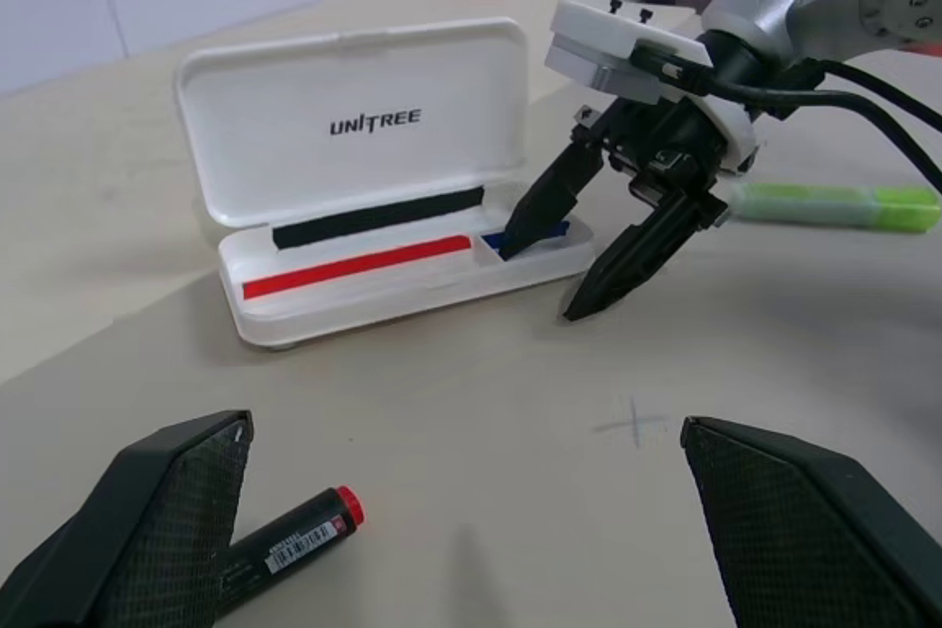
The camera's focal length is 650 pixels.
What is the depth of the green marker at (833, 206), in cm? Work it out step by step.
Actual span ≈ 2.4 cm
Opposite edges: (833, 228), (834, 187)
Apparent span = √((834 - 833)² + (228 - 187)²) = 41 px
Distance from the camera = focal length × actual span / apparent span = 650 × 2.4 / 41 = 38.0 cm
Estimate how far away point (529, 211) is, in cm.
32.4
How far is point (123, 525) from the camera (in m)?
0.065
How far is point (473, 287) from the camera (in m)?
0.315
